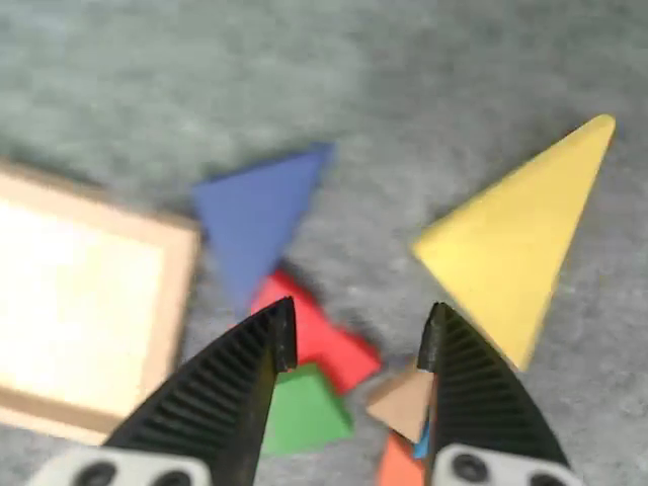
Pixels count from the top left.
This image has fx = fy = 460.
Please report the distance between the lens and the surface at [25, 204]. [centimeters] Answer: Close to 14.6 cm.
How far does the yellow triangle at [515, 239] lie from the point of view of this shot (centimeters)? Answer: Its depth is about 14.7 cm.
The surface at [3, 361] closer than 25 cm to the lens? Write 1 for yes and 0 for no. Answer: 1
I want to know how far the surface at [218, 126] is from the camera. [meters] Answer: It's 0.142 m away.
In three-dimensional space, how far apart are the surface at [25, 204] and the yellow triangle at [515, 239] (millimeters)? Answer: Around 157 mm.
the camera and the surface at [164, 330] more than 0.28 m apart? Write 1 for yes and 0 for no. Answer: 0
